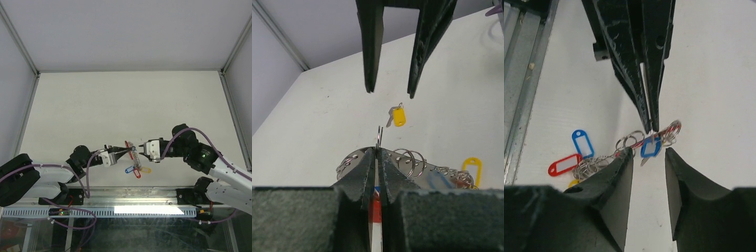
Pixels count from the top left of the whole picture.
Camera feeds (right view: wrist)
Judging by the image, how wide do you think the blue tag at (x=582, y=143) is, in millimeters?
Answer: That'd be about 22 mm.
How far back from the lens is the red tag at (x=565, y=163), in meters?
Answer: Close to 0.287 m.
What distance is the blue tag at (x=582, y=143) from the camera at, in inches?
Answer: 12.0 in.
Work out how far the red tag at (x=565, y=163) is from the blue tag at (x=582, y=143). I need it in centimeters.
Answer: Roughly 3.9 cm.
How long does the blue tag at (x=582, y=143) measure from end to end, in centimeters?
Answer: close to 4.5 cm
